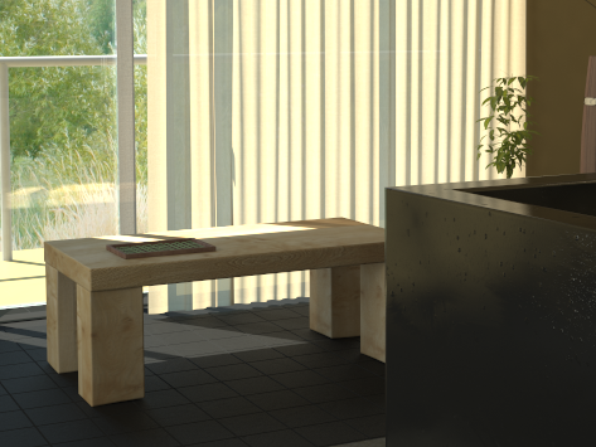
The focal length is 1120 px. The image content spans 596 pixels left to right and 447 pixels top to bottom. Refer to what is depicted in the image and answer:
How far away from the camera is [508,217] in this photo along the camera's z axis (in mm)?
1863

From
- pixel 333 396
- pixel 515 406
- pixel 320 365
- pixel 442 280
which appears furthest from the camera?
pixel 320 365

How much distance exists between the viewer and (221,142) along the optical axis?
4.29m

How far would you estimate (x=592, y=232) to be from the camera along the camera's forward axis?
1691mm

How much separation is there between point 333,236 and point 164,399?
80 centimetres

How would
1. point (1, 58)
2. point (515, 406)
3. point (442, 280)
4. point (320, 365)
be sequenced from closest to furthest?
point (515, 406) < point (442, 280) < point (320, 365) < point (1, 58)

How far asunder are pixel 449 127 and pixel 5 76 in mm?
1865

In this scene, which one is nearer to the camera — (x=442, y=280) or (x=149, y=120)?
(x=442, y=280)

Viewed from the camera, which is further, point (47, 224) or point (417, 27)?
point (417, 27)

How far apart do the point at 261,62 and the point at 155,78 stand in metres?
0.44

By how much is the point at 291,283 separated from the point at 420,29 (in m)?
1.18

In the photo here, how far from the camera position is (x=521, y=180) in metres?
2.29

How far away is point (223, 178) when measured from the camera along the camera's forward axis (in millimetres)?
4315

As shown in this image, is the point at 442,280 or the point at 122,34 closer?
the point at 442,280

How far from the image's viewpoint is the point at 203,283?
4.33 meters

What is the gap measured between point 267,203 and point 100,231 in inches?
26.3

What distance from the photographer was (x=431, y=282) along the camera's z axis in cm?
208

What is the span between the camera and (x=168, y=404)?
3.26 meters

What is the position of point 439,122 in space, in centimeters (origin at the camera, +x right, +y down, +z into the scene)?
(59, -43, 474)

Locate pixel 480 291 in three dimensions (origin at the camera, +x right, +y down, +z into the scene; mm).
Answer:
(308, 113, 1949)

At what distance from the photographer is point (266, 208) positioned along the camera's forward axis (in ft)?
14.5

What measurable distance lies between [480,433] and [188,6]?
255 centimetres

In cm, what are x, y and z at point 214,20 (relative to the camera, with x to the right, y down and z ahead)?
(-32, -77, 421)
